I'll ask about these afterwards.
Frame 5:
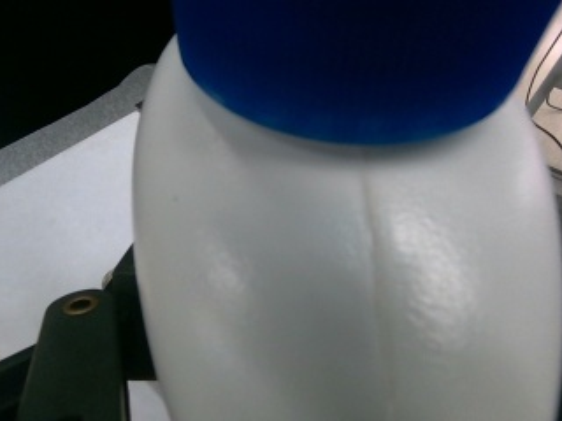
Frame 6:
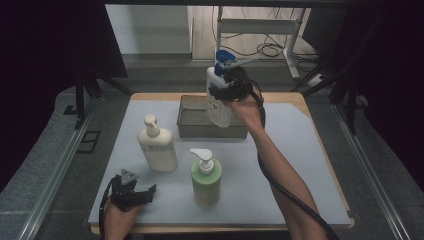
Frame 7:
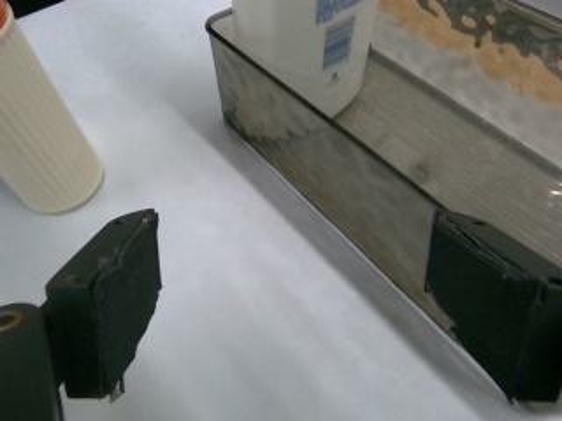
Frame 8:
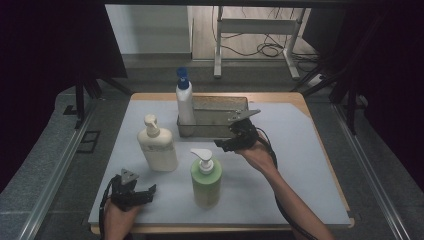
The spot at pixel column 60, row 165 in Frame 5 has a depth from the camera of 17 inches.
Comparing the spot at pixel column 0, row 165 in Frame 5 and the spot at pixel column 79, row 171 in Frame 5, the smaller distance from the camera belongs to the spot at pixel column 79, row 171 in Frame 5.
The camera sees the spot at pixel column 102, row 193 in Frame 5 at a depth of 16 inches.
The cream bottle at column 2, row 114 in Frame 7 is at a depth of 7 inches.
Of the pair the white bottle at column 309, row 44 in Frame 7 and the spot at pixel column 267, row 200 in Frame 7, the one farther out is the spot at pixel column 267, row 200 in Frame 7.
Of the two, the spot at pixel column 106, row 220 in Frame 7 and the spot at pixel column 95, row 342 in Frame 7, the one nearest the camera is the spot at pixel column 95, row 342 in Frame 7.
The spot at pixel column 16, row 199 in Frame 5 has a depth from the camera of 16 inches.
